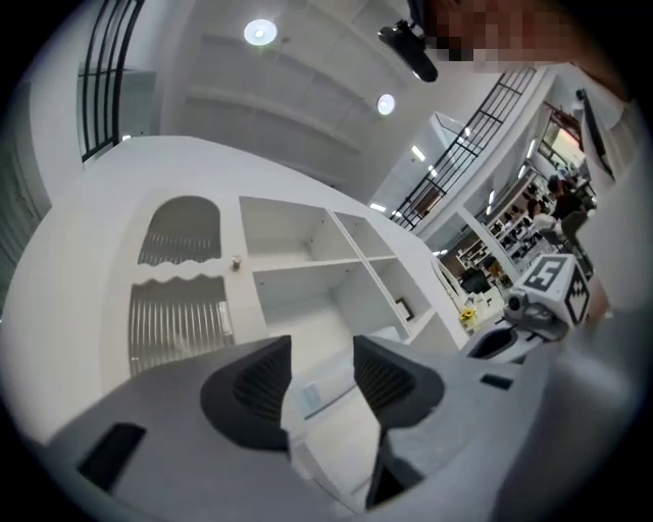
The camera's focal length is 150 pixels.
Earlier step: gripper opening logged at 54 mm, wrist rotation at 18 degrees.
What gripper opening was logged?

54 mm.

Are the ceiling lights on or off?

They are on.

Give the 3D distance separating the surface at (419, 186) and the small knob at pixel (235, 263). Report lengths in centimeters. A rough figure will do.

544

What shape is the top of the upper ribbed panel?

It is arched.

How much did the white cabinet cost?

Can't tell from the photo.

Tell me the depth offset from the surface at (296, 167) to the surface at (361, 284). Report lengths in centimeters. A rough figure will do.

-412

